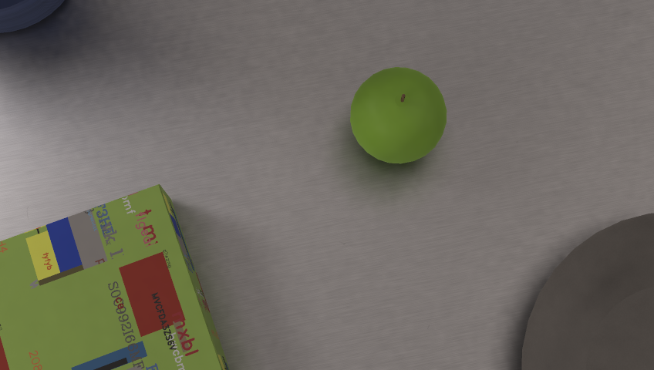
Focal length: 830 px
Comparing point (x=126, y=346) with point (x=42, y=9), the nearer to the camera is point (x=126, y=346).
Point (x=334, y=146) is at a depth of 66.1 centimetres.
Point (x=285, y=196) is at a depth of 65.1 centimetres.
